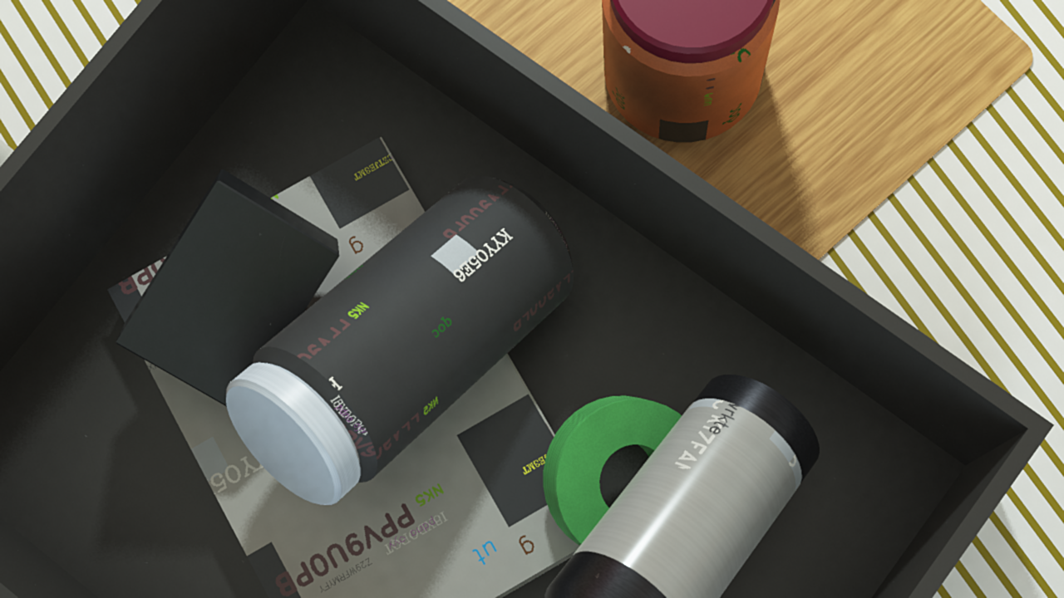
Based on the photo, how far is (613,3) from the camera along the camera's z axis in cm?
67.6

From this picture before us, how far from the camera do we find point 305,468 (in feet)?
2.152

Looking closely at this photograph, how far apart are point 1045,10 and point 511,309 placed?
1.015ft

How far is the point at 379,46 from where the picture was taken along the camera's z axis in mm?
792

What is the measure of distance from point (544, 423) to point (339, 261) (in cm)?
12.2

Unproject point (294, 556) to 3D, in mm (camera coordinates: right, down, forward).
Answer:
(-105, 115, 720)

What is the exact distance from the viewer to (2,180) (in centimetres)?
66.6

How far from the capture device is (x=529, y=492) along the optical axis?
0.721m

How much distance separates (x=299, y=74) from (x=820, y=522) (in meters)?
0.328

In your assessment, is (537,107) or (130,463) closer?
(537,107)

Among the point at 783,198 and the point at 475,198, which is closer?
the point at 475,198

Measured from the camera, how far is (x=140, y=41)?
2.251ft

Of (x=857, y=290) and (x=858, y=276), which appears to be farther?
(x=858, y=276)

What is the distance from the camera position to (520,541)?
2.350 ft

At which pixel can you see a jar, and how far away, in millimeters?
(401, 339), 658 millimeters

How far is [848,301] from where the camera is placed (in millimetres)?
635

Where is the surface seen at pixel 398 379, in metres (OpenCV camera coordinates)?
(-0.054, 0.032, 0.654)

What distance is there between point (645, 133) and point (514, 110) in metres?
0.084
